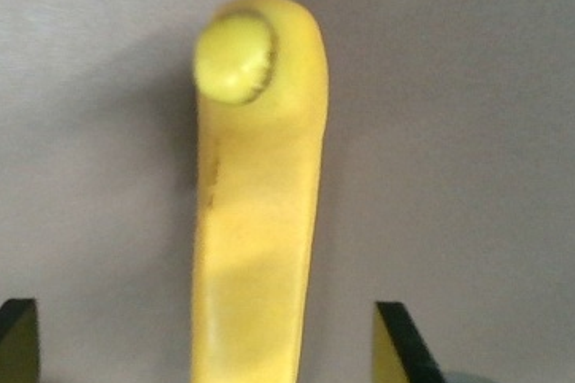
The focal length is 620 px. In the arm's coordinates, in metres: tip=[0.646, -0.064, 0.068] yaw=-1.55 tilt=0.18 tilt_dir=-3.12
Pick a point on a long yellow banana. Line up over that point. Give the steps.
Long yellow banana: at (261, 59)
Going straight down, the gripper lands at: (210, 273)
Error right in the image ≈ 0.016 m
Error up in the image ≈ 0.081 m
Image right, in the arm's axes = (cos(yaw), sin(yaw)) = (cos(-1.55), sin(-1.55)) = (0.021, -1.000)
Image up, in the arm's axes = (-sin(yaw), cos(yaw)) = (1.000, 0.021)
Move = error right · image right + error up · image up = 0.016 · (0.021, -1.000) + 0.081 · (1.000, 0.021) = (0.081, -0.014) m
New position = tip + move = (0.646, -0.064) + (0.081, -0.014) = (0.727, -0.078) m
Length of the move = √(0.081² + (-0.014)²) = 0.082 m
Lined up to begin with (within 0.02 m)? 0.082 ≥ 0.02, so no
